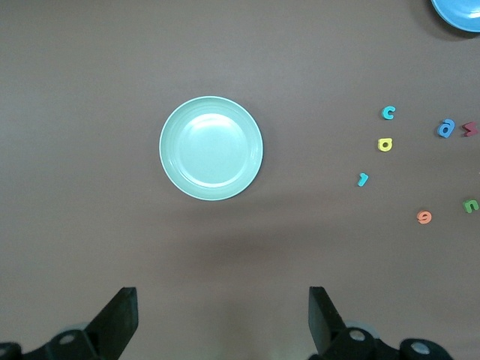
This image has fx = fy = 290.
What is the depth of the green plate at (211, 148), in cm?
54.9
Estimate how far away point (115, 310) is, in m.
0.125
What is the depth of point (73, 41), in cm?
54.3
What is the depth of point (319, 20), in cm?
53.0
